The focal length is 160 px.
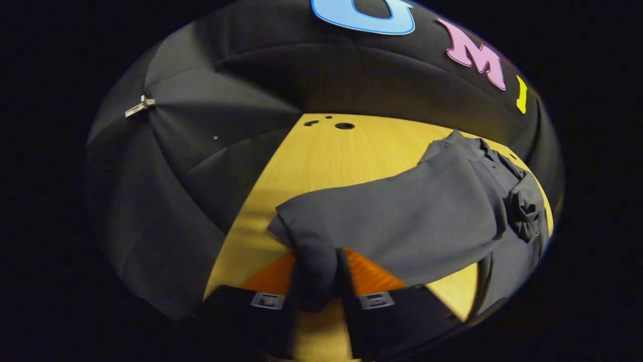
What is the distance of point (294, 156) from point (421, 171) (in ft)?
0.73

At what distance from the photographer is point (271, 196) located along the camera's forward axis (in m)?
0.21

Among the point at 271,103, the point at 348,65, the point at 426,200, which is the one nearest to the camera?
the point at 426,200

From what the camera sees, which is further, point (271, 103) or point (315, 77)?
point (271, 103)

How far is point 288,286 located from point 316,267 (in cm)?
4.0

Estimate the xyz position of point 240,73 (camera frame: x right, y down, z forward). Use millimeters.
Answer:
(-238, -372, 315)

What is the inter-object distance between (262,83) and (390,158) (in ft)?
1.40

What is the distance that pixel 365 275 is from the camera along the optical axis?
8.9 centimetres

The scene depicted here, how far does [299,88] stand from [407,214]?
46.8cm

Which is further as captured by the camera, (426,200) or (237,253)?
(426,200)

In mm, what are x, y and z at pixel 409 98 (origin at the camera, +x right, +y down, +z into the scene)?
(283, -315, 392)

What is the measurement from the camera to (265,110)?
0.44 metres

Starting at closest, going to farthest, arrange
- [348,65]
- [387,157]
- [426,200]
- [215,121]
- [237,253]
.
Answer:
[237,253] → [426,200] → [387,157] → [348,65] → [215,121]

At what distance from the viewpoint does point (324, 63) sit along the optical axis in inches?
12.68

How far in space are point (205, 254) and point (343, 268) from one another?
0.49m

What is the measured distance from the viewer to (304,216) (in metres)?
0.16

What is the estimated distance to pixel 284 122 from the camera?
492 mm

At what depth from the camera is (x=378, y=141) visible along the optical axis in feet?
1.10

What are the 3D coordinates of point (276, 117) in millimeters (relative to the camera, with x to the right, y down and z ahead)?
(-146, -249, 468)

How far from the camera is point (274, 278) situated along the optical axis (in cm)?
8.6

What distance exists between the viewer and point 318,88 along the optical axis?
404 millimetres

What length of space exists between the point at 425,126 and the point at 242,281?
24.97 inches

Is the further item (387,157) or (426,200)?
(387,157)
